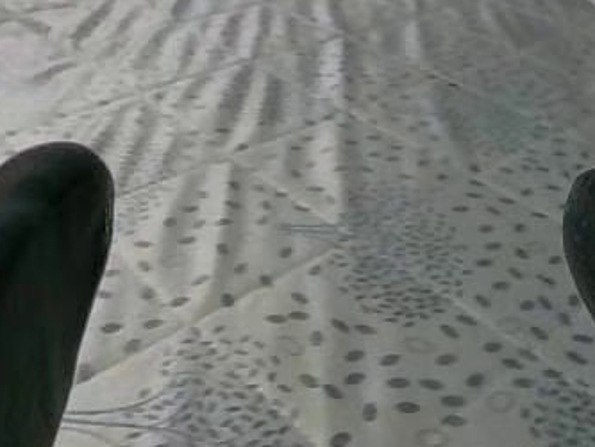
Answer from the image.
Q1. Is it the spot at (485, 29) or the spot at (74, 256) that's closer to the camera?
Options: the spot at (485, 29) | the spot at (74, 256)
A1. the spot at (74, 256)

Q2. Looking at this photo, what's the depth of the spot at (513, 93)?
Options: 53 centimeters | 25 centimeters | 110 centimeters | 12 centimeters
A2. 53 centimeters

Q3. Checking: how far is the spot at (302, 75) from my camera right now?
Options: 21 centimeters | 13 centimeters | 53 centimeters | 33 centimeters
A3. 53 centimeters

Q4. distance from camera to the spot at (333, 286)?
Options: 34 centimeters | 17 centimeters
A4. 34 centimeters

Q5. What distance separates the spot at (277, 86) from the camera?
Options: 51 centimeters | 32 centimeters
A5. 51 centimeters

